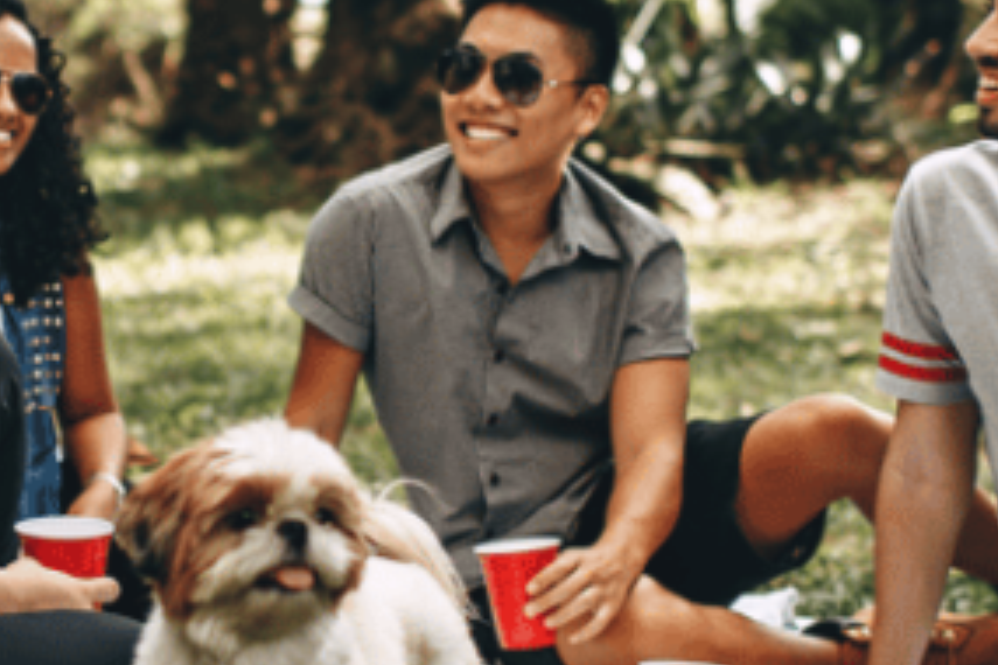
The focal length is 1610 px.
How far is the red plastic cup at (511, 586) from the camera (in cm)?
323.0
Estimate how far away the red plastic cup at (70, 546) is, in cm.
302.7
